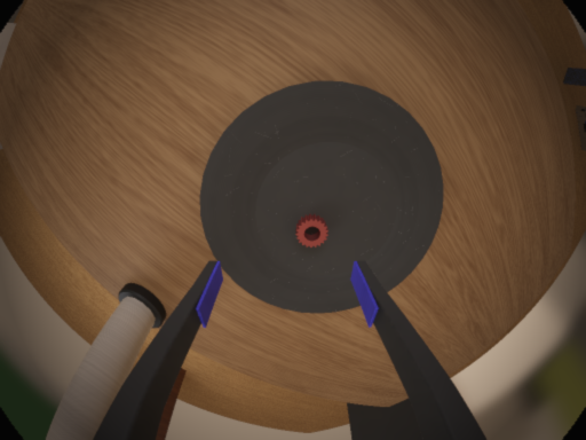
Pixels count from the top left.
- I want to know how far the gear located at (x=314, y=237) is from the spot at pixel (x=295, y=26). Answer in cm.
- About 20.9 cm.
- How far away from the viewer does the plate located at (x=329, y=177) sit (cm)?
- About 19.9 cm.
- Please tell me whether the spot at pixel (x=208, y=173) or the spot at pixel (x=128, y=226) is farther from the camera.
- The spot at pixel (x=128, y=226).
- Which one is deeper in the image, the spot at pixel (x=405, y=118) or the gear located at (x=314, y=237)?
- The gear located at (x=314, y=237).
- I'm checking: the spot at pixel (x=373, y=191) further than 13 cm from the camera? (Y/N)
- Y.
